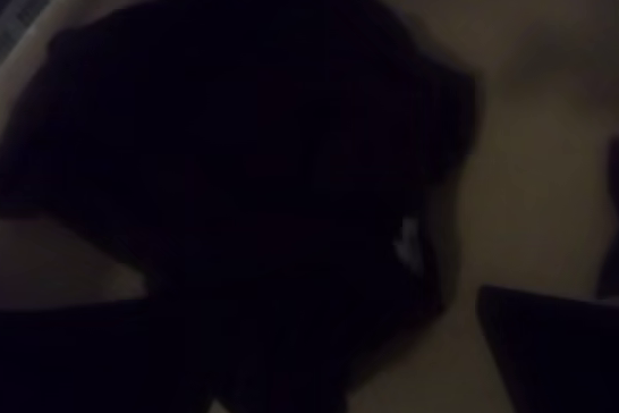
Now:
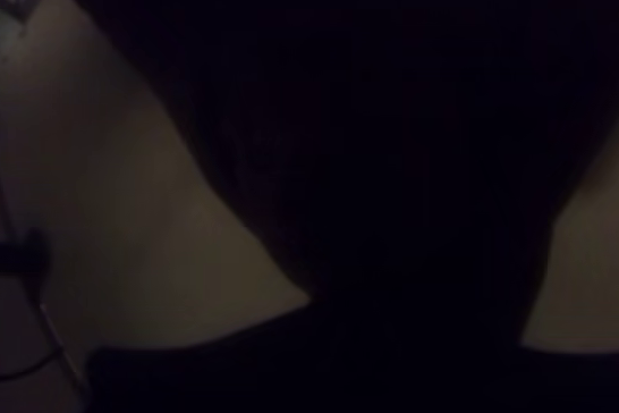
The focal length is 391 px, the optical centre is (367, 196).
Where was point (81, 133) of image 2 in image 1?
[67, 304]
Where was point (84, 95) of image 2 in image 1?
[63, 269]
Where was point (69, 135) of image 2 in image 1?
[57, 305]
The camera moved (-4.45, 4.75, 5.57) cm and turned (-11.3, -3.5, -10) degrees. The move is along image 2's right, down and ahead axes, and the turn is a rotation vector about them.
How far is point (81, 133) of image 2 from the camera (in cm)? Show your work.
Match in image 1: (67, 304)
Lens distortion: too large to triangulate
Depth by eye ~ 25.9 cm
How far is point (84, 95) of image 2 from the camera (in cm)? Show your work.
Match in image 1: (63, 269)
Lens distortion: too large to triangulate
Depth by eye ~ 26.6 cm
